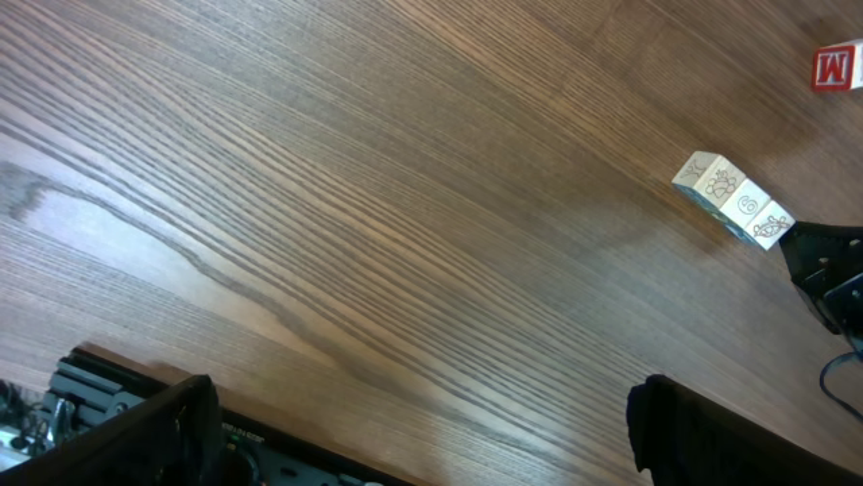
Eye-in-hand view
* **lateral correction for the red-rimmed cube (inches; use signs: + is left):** -11.6
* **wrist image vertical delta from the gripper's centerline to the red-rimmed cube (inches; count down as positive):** -1.8
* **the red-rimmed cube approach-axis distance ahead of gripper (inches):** 10.5
